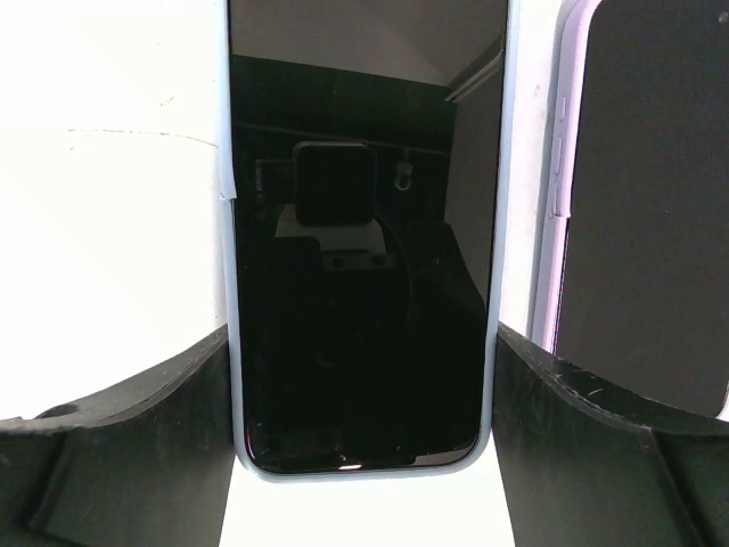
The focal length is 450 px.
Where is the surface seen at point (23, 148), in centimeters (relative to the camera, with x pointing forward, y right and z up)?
(13.3, -10.5, 3.9)

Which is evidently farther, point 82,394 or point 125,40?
point 82,394

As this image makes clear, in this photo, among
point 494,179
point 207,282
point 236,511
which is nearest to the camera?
point 494,179

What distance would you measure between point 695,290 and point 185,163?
7.03 inches

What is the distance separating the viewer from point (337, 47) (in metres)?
0.11

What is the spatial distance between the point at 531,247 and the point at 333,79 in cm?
8.8

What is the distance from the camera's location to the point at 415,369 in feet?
0.41

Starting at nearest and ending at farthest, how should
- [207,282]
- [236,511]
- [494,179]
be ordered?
[494,179]
[207,282]
[236,511]

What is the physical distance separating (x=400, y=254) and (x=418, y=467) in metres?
0.06

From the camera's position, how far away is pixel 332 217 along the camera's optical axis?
0.12 m

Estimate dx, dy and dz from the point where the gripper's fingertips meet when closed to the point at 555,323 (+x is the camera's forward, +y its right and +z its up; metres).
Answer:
(0.006, 0.066, 0.001)

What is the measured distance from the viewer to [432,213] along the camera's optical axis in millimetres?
118

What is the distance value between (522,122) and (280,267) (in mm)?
91

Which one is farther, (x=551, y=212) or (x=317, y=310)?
(x=551, y=212)

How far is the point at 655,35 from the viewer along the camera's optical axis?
13.4cm

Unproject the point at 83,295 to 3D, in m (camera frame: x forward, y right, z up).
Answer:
(0.145, -0.094, -0.006)

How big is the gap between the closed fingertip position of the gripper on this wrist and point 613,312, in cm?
8.7

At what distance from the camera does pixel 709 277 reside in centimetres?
15.5

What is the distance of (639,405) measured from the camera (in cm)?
7.7

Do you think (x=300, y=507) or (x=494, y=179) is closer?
(x=494, y=179)

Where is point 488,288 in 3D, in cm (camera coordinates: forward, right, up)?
(12.4, 3.3, -0.3)

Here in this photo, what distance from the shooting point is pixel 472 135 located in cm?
11.6

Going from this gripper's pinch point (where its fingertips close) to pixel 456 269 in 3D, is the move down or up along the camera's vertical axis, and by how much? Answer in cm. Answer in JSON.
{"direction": "up", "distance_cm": 1.9}

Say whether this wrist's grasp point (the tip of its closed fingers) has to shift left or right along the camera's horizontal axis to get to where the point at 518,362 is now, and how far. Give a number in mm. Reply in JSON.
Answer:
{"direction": "right", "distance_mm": 37}

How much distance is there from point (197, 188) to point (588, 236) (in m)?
0.13

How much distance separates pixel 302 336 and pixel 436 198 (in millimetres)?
51

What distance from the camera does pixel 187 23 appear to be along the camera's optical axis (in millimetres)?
129
